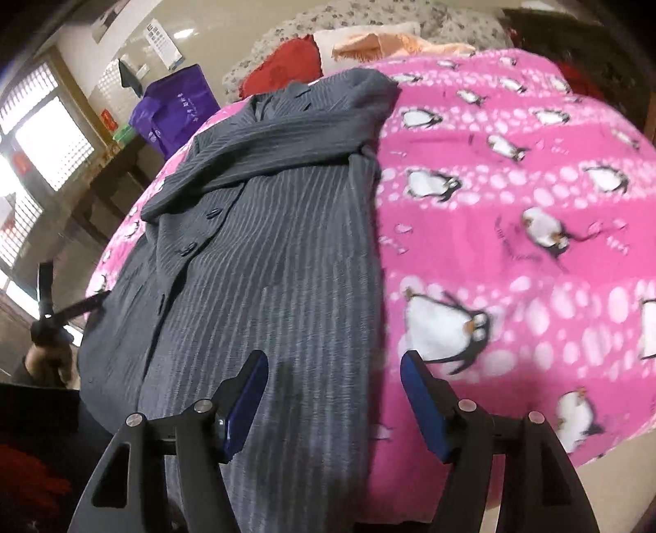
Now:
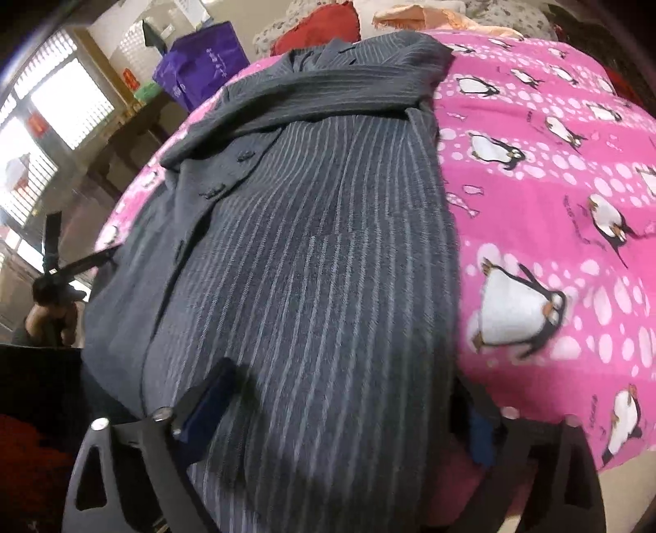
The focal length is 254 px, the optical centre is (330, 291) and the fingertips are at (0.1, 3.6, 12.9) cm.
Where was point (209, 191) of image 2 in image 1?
[184, 248]
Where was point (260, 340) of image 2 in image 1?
[226, 373]
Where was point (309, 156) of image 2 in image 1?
[265, 212]
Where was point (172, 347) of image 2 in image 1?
[160, 384]
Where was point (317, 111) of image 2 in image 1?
[273, 166]
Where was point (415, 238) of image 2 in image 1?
[342, 285]
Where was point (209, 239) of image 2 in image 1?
[185, 293]
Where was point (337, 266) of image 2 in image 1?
[283, 312]
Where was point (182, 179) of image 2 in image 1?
[160, 234]
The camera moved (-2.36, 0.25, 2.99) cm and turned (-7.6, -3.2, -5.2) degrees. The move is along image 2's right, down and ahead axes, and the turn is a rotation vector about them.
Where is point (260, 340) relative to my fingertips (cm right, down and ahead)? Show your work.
In image 1: (226, 373)
Lens distortion: too large to triangulate
Depth ≈ 11.3 cm
Right of the camera = (x - centre x) × depth / focal length = (260 - 330) × 11.3 / 254 = -3.1 cm
Down from the camera = (y - centre y) × depth / focal length = (340 - 291) × 11.3 / 254 = 2.2 cm
Offset = (right, down, depth) - fingertips = (-3.1, 2.2, 11.3) - (0.1, 3.6, 12.9) = (-3.2, -1.4, -1.6) cm
Between the fingers? maybe
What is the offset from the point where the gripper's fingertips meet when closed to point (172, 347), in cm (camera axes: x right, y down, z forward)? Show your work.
In image 1: (160, 384)
Lens distortion: too large to triangulate
Depth ≈ 12.9 cm
Right of the camera ≈ -9.5 cm
Down from the camera ≈ 3.4 cm
Offset = (right, down, depth) - fingertips = (-9.5, 3.4, 12.9) - (0.1, 3.6, 12.9) = (-9.6, -0.2, 0.0) cm
Between the fingers? no
